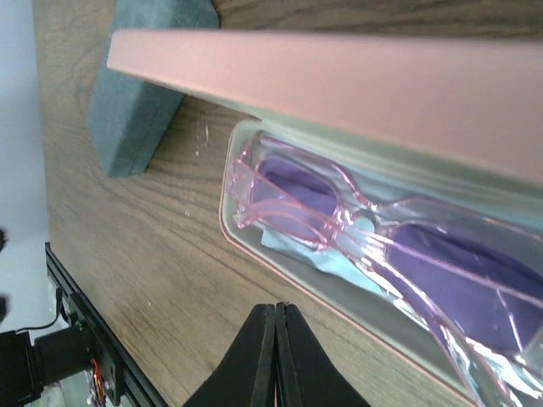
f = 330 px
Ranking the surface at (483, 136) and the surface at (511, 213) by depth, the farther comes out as the surface at (511, 213).
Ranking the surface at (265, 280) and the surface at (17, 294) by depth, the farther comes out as the surface at (17, 294).
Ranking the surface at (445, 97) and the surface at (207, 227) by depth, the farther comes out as the surface at (207, 227).
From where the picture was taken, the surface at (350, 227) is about 138 millimetres away.
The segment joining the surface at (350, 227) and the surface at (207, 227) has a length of 121 millimetres.
